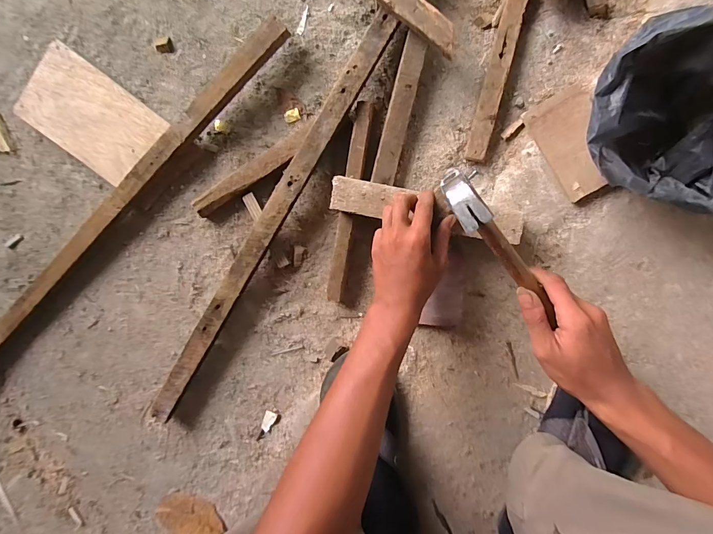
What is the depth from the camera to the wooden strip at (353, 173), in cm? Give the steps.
Edges: (367, 101), (331, 301)
Actual size parallel to the image plane ≈ 28.9 cm
Size in pixels = √((367 - 331)² + (301 - 101)²) = 203 px
Focal length ≈ 360 px
Depth = focal length × actual size / size in pixels = 360 × 28.9 / 203 = 51.3 cm
